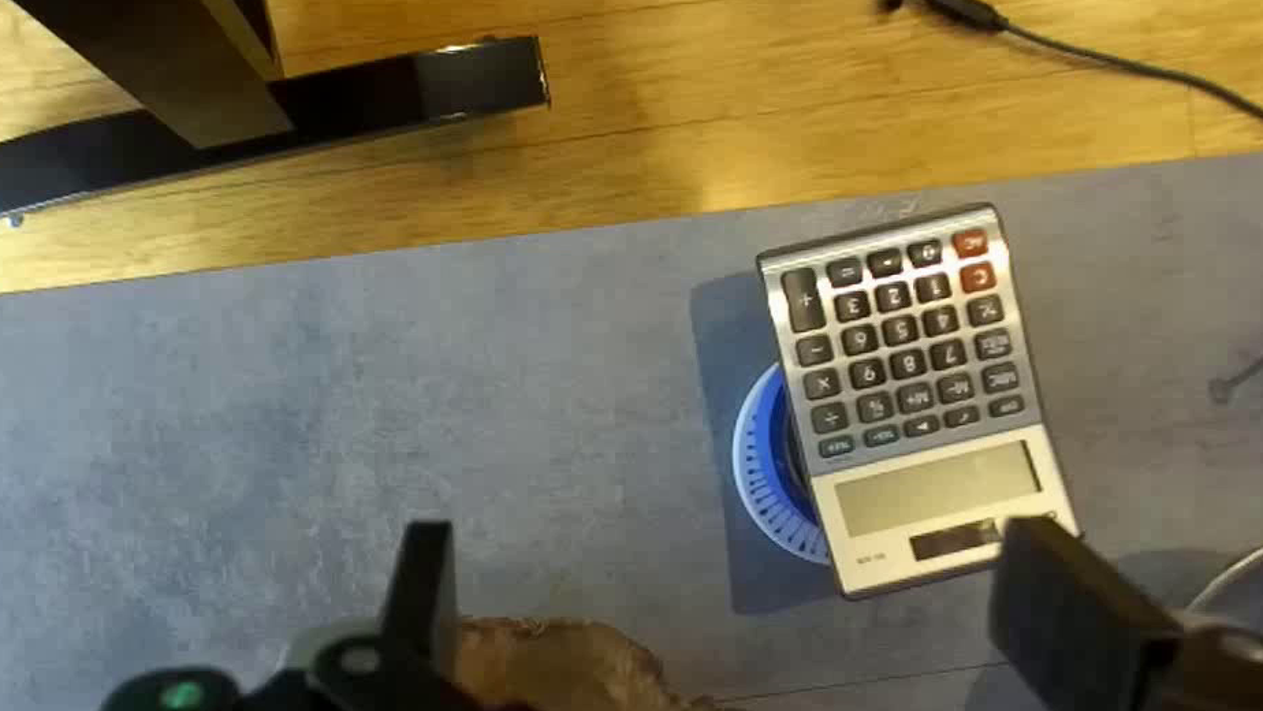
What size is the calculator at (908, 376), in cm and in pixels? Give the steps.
True size ≈ 14.4 cm
Endpoints: (872, 229), (957, 571)
Size in the image = √((957 − 872)² + (571 − 229)²) = 352 px
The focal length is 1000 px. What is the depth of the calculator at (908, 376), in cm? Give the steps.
Depth = focal length × true size ÷ size in the image = 1000 × 14.4 ÷ 352 = 40.9 cm
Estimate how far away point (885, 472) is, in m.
0.41
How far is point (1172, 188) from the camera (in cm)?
45.5
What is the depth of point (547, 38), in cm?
120.2
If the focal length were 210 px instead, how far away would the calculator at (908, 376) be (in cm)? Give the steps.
Depth = focal length × true size ÷ size in the image = 210 × 14.4 ÷ 352 = 8.6 cm
